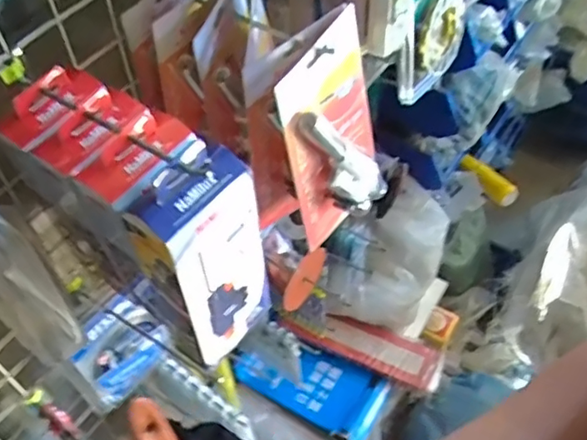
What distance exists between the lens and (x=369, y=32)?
1.962 feet

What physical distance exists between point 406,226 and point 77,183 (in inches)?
29.66

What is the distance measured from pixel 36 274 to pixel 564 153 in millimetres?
1843

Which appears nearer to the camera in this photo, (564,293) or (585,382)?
(585,382)

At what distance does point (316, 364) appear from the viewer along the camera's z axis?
3.764ft

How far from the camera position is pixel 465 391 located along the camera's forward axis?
1.252 metres

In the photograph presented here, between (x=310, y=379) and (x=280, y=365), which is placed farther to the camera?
(x=310, y=379)

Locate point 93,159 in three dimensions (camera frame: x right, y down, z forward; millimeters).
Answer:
(-140, -42, 412)

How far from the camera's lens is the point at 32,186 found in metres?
0.509

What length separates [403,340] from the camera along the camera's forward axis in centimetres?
116.8

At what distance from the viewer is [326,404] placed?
43.73 inches

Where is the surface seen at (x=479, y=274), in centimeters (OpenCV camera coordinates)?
(47.9, 14.1, 153.8)

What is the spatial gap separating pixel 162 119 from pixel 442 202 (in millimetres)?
894

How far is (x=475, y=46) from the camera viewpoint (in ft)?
3.049

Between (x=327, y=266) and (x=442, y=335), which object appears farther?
(x=442, y=335)

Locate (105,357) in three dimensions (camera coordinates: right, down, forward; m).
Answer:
(-0.213, 0.155, 0.664)

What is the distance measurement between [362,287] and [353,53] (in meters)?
0.680

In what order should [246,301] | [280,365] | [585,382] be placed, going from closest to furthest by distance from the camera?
[585,382] < [246,301] < [280,365]

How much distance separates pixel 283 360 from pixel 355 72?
608 mm

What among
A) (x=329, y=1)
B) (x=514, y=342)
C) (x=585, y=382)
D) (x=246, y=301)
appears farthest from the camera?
(x=514, y=342)

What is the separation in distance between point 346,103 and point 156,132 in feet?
0.657

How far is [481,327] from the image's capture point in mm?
1450

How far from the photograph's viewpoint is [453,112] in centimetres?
101.7
